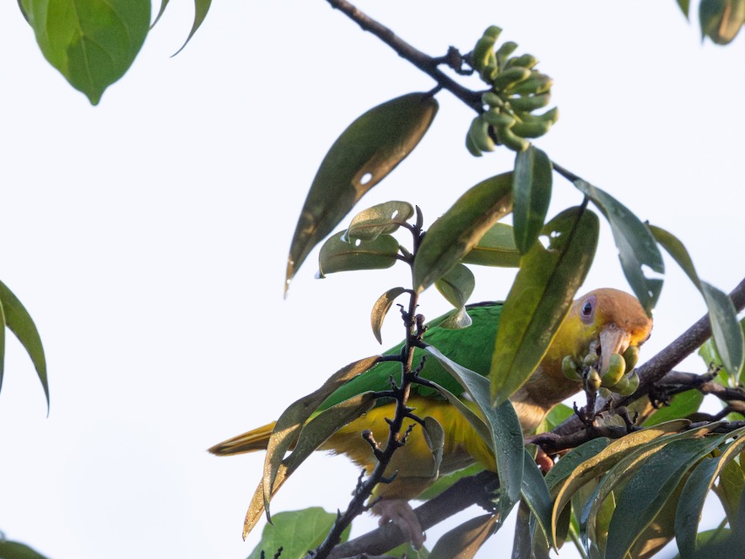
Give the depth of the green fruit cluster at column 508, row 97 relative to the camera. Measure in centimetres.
~65.4 cm
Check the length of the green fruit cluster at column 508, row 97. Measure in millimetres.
~55 mm
